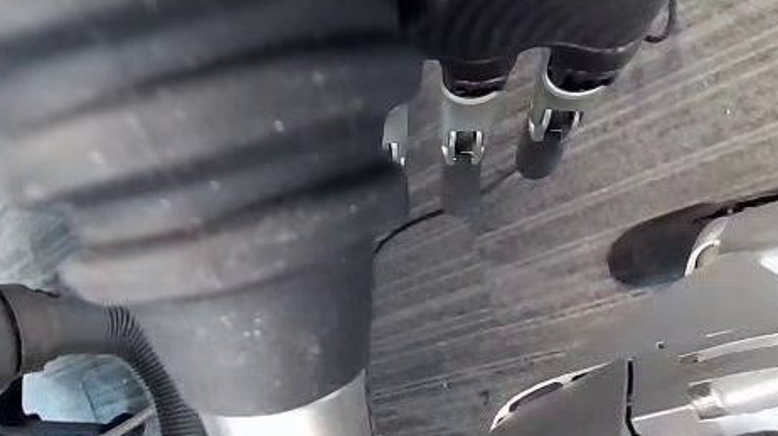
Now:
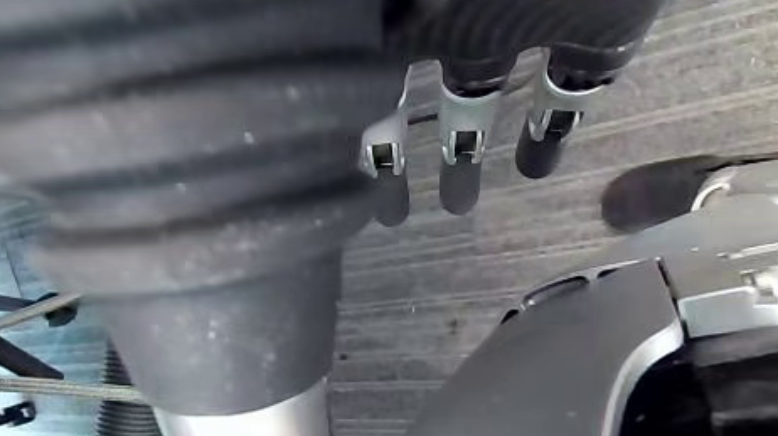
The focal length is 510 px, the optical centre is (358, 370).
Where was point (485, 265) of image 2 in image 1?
[508, 334]
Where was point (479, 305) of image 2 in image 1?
[508, 372]
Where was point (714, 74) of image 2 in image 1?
[694, 131]
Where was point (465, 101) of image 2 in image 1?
on the gripper
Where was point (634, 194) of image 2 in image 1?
[637, 250]
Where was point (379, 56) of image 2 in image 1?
on the gripper
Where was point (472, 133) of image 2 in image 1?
on the gripper
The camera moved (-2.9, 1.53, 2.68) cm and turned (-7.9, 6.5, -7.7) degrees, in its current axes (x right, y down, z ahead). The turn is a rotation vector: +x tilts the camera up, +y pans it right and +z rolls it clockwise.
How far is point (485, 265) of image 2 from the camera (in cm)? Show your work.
Match in image 1: (508, 334)
Lens distortion: small
Without the rotation = (508, 334) rotated by (7.9, -6.5, 7.7) degrees = (457, 281)
Disparity in x = 457 - 485 = -28 px
Pixels from centre = 457 - 358 = 99 px
Depth = (focal length * move right - pixels from centre * move ahead) / disparity = (510 * (-2.9) - 99 * 2.68) / (-28) = (-1479 - 265.32) / (-28) = -1744.32 / (-28) = 62.3 cm
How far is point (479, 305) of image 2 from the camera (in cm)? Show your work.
Match in image 1: (508, 372)
Lens distortion: small
Without the rotation = (508, 372) rotated by (7.9, -6.5, 7.7) degrees = (451, 318)
Disparity in x = 451 - 479 = -28 px
Pixels from centre = 451 - 358 = 93 px
Depth = (focal length * move right - pixels from centre * move ahead) / disparity = (510 * (-2.9) - 93 * 2.68) / (-28) = (-1479 - 249.24) / (-28) = -1728.24 / (-28) = 61.7 cm
